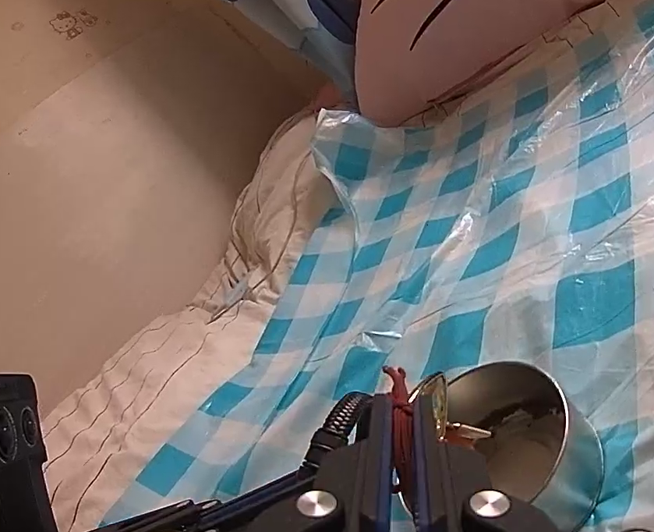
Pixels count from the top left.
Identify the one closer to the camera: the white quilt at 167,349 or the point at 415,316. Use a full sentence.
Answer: In this photo, of the white quilt at 167,349 and the point at 415,316, the one closer to the camera is the point at 415,316.
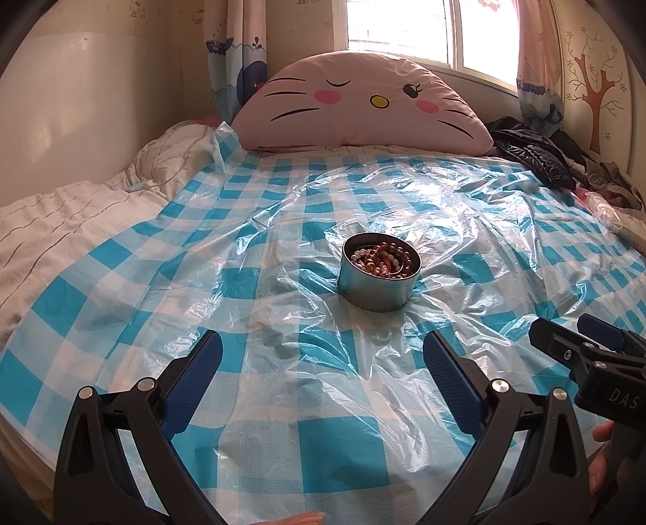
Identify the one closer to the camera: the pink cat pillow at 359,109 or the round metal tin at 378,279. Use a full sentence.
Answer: In this photo, of the pink cat pillow at 359,109 and the round metal tin at 378,279, the one closer to the camera is the round metal tin.
